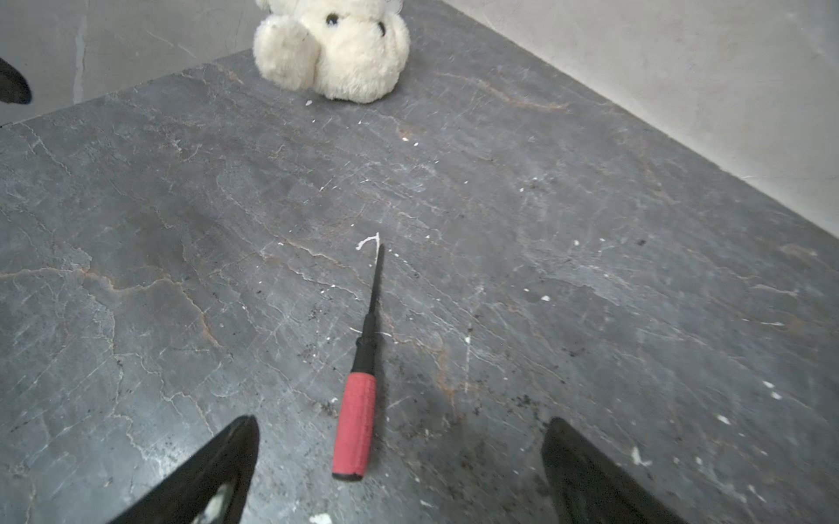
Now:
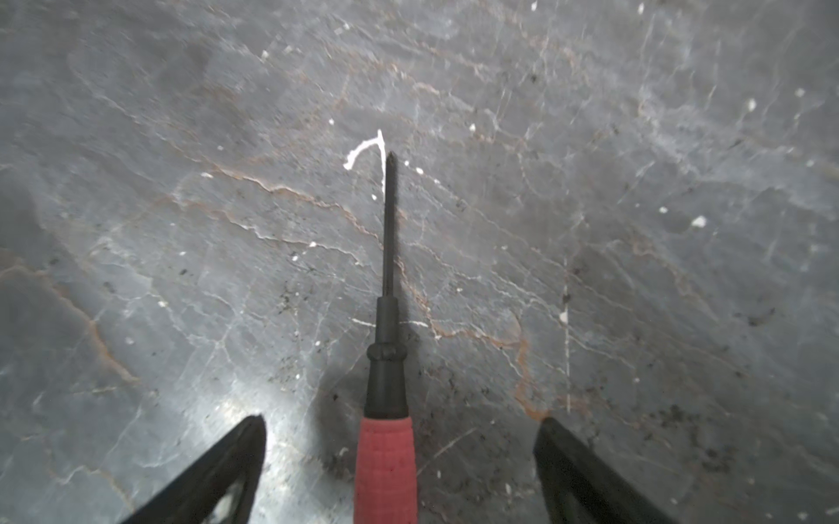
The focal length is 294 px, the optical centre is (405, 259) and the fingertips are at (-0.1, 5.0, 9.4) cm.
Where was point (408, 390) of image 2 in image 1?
[376, 367]
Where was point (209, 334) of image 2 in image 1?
[268, 326]
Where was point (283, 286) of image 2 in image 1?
[313, 306]
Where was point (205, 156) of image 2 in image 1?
[281, 234]
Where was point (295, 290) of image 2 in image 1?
[319, 308]
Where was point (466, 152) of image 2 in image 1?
[423, 248]
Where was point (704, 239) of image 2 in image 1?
[547, 307]
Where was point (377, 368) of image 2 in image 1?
[360, 349]
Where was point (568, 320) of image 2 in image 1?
[469, 342]
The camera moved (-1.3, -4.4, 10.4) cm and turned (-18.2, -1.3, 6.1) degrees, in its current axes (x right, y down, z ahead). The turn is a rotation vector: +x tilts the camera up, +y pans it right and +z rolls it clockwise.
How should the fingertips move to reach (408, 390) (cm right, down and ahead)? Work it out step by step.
Match in image 1: (376, 367)
Lens distortion: small
Corrected for the turn = (376, 367) rotated by (18.2, 1.3, -6.1) degrees = (390, 271)
Parallax in y = 271 - 390 = -119 px
Pixels from centre = 271 - 259 = 12 px
Depth = (focal length * move down - pixels from centre * move ahead) / parallax = (294 * (-4.4) - 12 * 10.4) / (-119) = (-1293.6 - 124.8) / (-119) = -1418.4 / (-119) = 11.9 cm
Right of the camera: about 0.1 cm
Down from the camera: about 5.0 cm
From the fingertips = (right, down, depth) - fingertips = (0.1, 5.0, 11.9) - (-0.1, 5.0, 9.4) = (0.2, 0.0, 2.5) cm
Between the fingers? no
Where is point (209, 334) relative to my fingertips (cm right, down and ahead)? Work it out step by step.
Match in image 1: (268, 326)
Lens distortion: small
Corrected for the turn = (268, 326) rotated by (18.2, 1.3, -6.1) degrees = (282, 245)
Parallax in y = 245 - 334 = -89 px
Pixels from centre = 245 - 259 = -14 px
Depth = (focal length * move down - pixels from centre * move ahead) / parallax = (294 * (-4.4) - (-14) * 10.4) / (-89) = (-1293.6 - (-145.6)) / (-89) = -1148 / (-89) = 12.9 cm
Right of the camera: about -8.6 cm
Down from the camera: about 3.0 cm
From the fingertips = (right, down, depth) - fingertips = (-8.6, 3.0, 12.9) - (-0.1, 5.0, 9.4) = (-8.5, -2.0, 3.5) cm
Between the fingers? no
